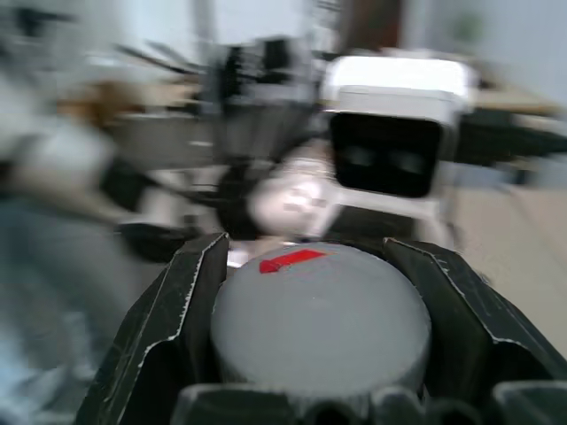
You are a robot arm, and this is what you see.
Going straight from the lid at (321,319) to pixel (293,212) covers 17.6 cm.
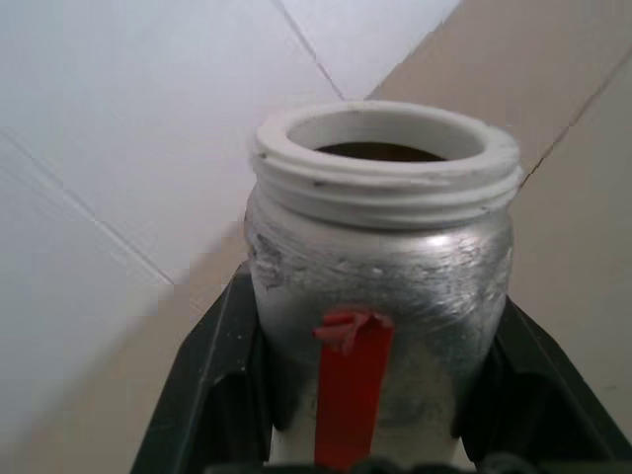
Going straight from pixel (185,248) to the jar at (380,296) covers 56.4 cm.
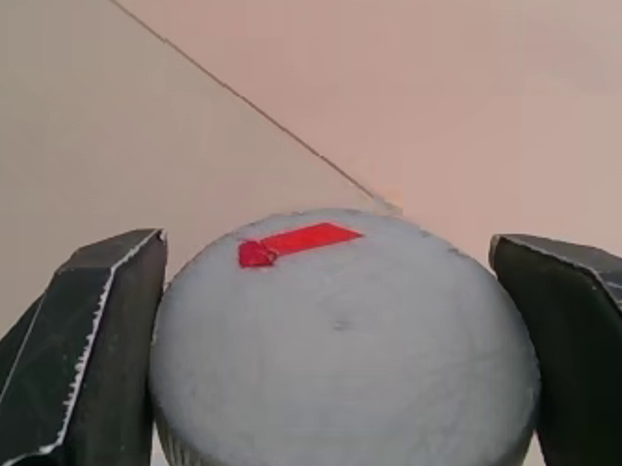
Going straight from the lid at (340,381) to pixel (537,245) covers 3.0 cm.
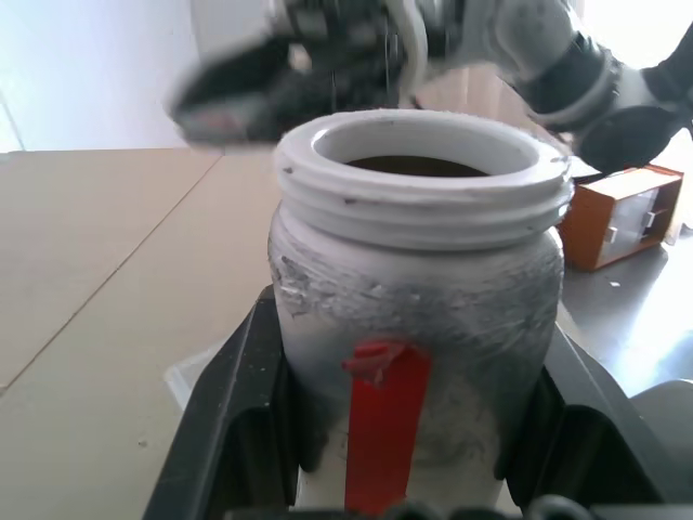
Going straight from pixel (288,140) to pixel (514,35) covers 24.2 cm.
